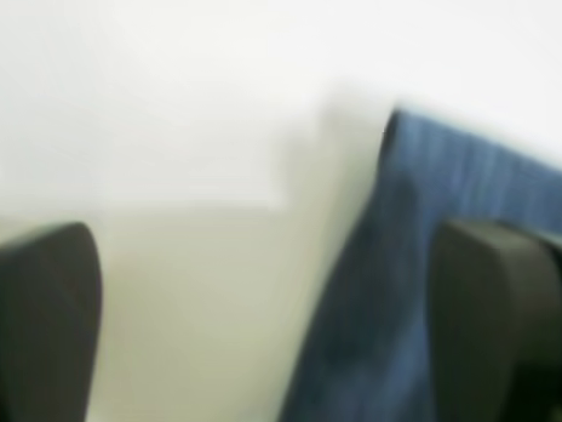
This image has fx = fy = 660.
| 3D dist the point at (211, 97) to the point at (91, 35) | 2.6 cm |
| lens-to-point at (194, 200) distance | 13.9 cm |
| the point at (91, 35) camera distance | 13.8 cm |
| d(the point at (194, 200), the point at (285, 126)) | 2.5 cm |
| the point at (285, 126) distance from viewpoint | 14.4 cm |
| dist the point at (263, 313) to the point at (544, 304) | 7.1 cm |
| larger camera distance the point at (544, 304) or the point at (263, 313) | the point at (263, 313) |
| the point at (211, 97) distance from viewpoint | 14.2 cm |
